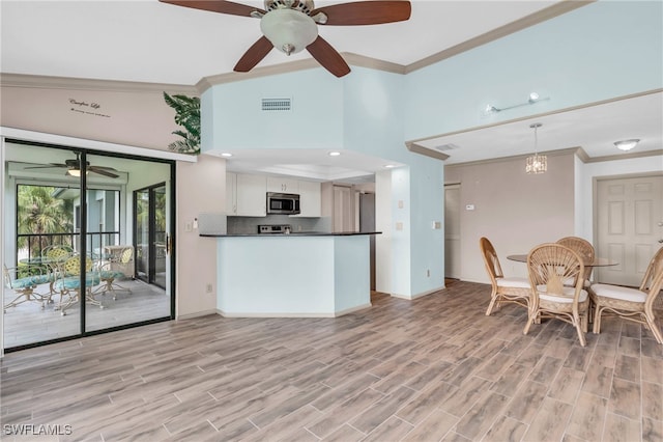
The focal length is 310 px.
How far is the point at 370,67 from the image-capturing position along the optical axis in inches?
154

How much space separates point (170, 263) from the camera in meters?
3.88

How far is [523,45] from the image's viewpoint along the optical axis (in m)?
3.27

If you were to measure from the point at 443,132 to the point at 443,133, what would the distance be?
0.01 m

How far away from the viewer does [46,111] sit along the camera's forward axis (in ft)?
10.2

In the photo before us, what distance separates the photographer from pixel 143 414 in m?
1.96

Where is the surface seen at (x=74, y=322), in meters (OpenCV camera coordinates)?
(-2.89, 1.14, 3.53)

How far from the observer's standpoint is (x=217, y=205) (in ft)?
13.7

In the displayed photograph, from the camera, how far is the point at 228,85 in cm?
361

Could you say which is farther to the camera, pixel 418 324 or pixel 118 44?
pixel 418 324

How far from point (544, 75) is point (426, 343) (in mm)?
2947

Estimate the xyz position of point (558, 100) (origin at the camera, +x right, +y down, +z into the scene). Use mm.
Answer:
(2261, -1200, 3121)

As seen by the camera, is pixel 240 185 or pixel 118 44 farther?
pixel 240 185

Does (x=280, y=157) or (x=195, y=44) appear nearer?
(x=195, y=44)

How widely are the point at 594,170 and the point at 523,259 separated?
332 cm

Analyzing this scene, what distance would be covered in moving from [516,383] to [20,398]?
3.50m

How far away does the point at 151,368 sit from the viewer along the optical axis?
258 cm

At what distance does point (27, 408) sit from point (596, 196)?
779 cm

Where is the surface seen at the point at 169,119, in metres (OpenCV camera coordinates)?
(-1.96, -1.22, 3.79)

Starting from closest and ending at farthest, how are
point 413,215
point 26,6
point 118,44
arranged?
point 26,6 → point 118,44 → point 413,215

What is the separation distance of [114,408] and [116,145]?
8.51ft

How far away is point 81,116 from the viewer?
10.8ft

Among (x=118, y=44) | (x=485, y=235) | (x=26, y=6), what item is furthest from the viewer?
(x=485, y=235)
